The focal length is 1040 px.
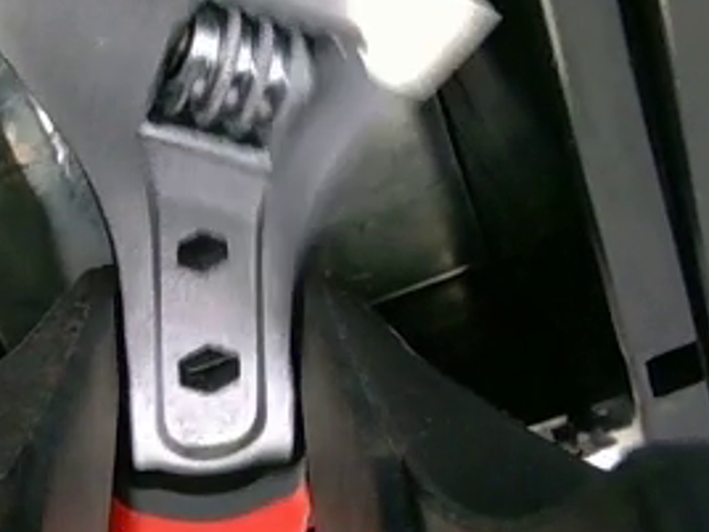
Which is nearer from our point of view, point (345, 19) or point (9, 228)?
point (345, 19)

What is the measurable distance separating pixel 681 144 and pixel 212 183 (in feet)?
0.171

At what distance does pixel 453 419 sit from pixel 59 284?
0.127 metres

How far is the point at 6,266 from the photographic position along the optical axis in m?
0.196

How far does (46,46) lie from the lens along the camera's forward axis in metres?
0.104

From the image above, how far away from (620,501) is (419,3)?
0.243 feet

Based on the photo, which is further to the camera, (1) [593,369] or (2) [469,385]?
(2) [469,385]

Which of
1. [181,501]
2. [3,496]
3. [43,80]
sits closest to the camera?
[3,496]

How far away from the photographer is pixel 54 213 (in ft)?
0.630

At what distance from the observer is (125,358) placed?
131 millimetres

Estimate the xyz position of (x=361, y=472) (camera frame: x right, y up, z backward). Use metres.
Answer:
(0.000, -0.019, -0.100)

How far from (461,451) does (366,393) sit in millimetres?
16

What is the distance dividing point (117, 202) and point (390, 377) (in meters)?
0.039

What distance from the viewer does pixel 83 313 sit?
12.1 cm

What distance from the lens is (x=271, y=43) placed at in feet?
0.355

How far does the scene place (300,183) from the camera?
0.121m

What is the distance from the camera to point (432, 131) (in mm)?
198

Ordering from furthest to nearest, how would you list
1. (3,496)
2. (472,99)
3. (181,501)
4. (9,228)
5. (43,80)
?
1. (9,228)
2. (472,99)
3. (181,501)
4. (43,80)
5. (3,496)

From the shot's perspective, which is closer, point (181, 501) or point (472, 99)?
point (181, 501)

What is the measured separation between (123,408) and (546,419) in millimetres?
79

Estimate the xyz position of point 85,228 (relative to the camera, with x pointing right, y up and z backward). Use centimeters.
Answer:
(-5.1, 0.7, -19.5)

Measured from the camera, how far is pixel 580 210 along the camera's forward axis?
0.419 feet

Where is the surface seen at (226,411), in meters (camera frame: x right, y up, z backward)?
(-0.017, -0.018, -0.135)
